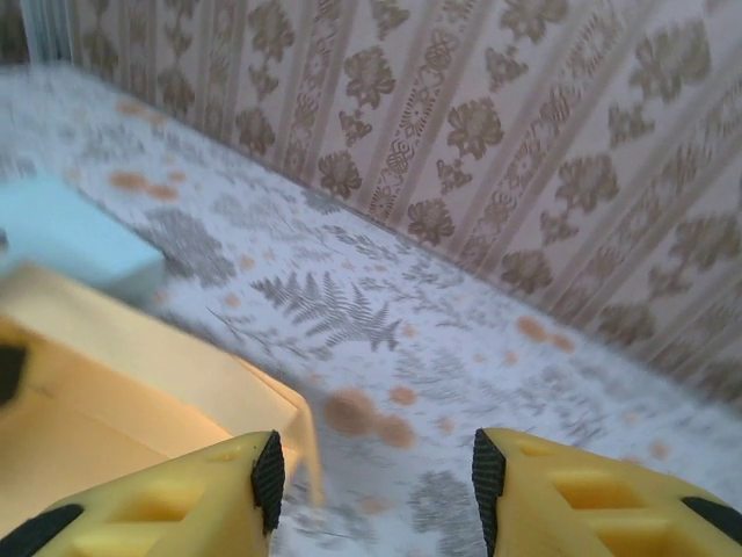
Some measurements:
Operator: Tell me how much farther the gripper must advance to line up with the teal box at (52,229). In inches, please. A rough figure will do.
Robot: about 11 in
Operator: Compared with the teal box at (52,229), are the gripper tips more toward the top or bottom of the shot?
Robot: bottom
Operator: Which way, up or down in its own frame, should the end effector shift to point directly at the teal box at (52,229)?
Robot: down
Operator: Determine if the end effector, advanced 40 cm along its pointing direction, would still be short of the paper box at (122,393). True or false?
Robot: false
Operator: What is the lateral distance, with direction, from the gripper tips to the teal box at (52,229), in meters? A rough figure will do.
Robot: left by 0.27 m
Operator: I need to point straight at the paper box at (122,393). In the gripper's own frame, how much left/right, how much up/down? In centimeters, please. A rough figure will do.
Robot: left by 16 cm / down by 12 cm
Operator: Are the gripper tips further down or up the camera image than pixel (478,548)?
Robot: up
